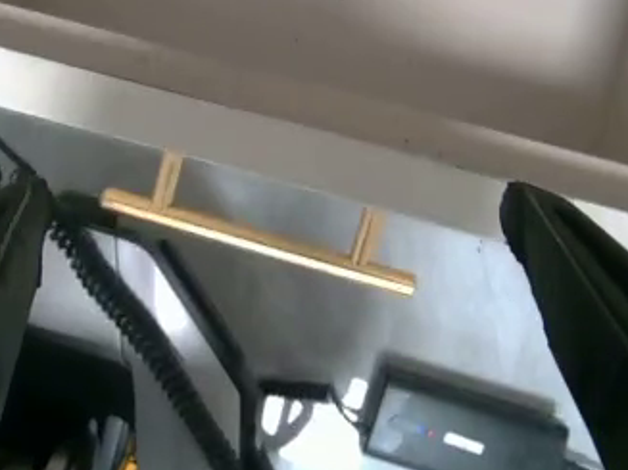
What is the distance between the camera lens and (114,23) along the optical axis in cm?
35.3

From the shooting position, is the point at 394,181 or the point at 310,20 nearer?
the point at 394,181

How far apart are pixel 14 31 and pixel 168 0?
15.7 centimetres

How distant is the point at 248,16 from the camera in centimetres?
35.7

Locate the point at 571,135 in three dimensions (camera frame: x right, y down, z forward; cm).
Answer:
(14.1, -5.6, 36.6)

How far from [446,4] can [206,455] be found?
0.382 m

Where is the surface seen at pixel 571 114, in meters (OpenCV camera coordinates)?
(0.141, -0.068, 0.367)

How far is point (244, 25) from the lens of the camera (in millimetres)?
358

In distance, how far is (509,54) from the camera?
365mm

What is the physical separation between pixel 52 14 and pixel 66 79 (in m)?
0.204

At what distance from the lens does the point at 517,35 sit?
366 mm

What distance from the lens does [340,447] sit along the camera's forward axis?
0.749 meters

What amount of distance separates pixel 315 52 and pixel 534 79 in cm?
12.3

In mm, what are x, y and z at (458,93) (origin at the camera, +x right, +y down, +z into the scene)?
(79, -80, 362)

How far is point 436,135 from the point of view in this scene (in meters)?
0.216

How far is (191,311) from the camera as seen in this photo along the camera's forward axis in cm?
49.3

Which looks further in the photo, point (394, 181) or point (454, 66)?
point (454, 66)

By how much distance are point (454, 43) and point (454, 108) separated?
0.123 ft

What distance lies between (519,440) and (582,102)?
466 mm

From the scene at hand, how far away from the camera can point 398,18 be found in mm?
360
